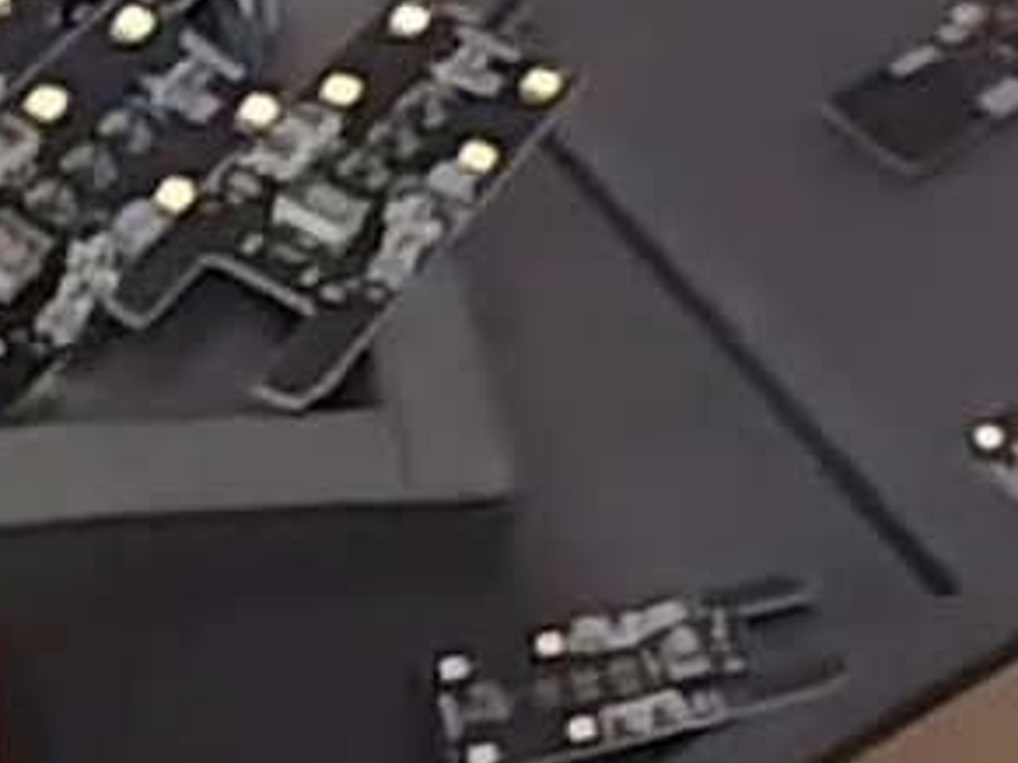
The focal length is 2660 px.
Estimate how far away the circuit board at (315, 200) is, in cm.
45.7
